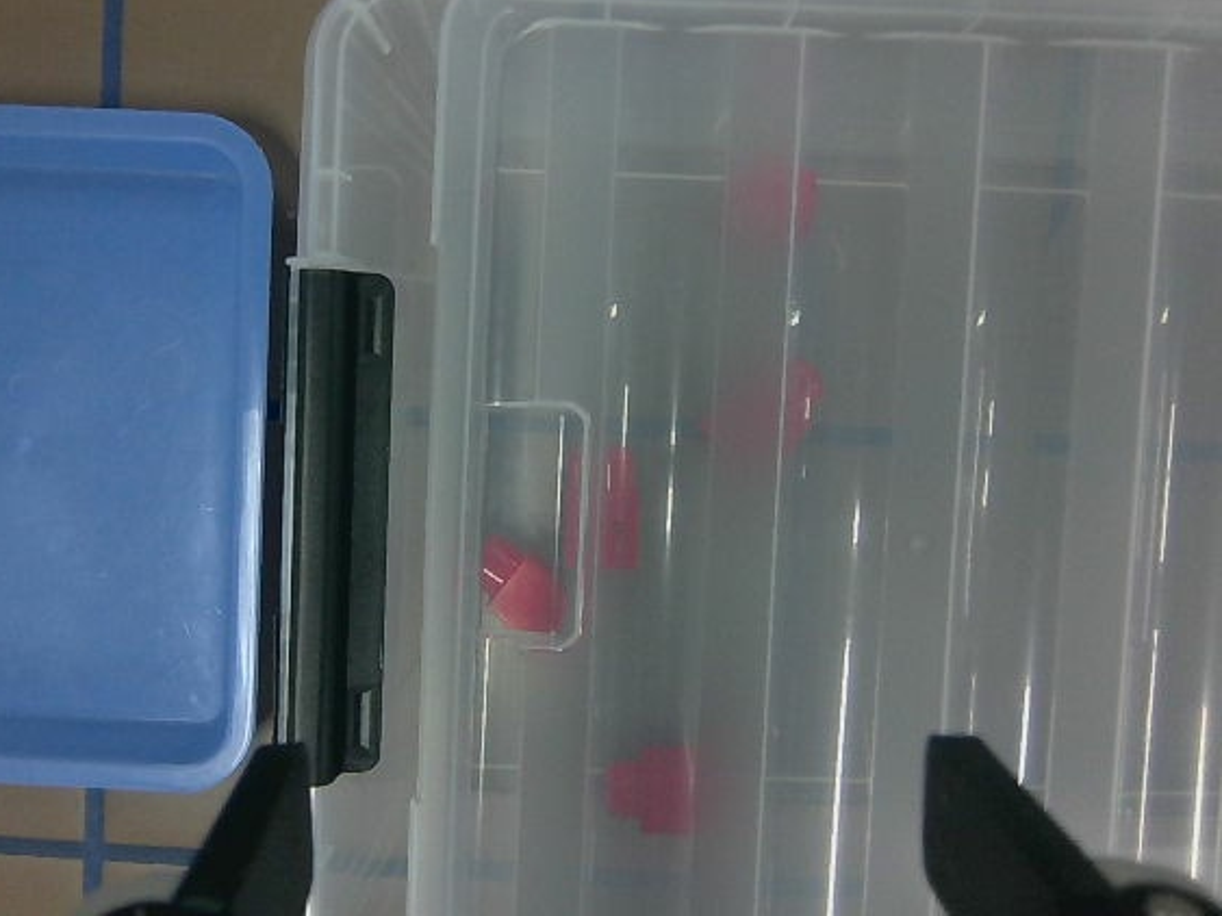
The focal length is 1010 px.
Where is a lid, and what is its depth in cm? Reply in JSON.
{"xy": [53, 270], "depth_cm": 51.1}
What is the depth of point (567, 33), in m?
0.35
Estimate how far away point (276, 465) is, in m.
0.50
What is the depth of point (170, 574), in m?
0.52
